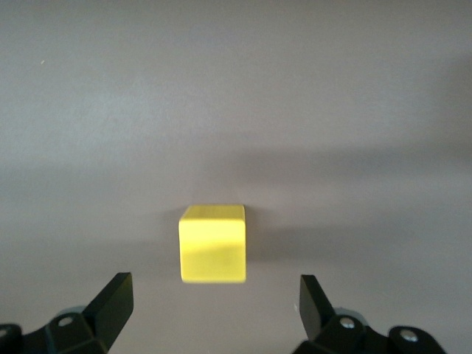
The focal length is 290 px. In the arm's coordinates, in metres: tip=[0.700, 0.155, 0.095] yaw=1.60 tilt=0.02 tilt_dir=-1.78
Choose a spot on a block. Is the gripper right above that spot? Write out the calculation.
Block: pixel (212, 243)
Spot straight below the gripper: (224, 250)
Gap right in the picture ≈ -0.008 m
Gap up in the picture ≈ 0.005 m
Picture right, in the arm's axes = (cos(yaw), sin(yaw)) = (cos(1.60), sin(1.60)) = (-0.029, 1.000)
Picture up, in the arm's axes = (-sin(yaw), cos(yaw)) = (-1.000, -0.029)
Move = gap right × picture right + gap up × picture up = -0.008 × (-0.029, 1.000) + 0.005 × (-1.000, -0.029) = (-0.005, -0.008) m
Goal = tip + move = (0.700, 0.155) + (-0.005, -0.008) = (0.695, 0.147) m
Length of the move = √((-0.005)² + (-0.008)²) = 0.009 m
Lined up (within 0.02 m)? 0.009 < 0.02, so yes
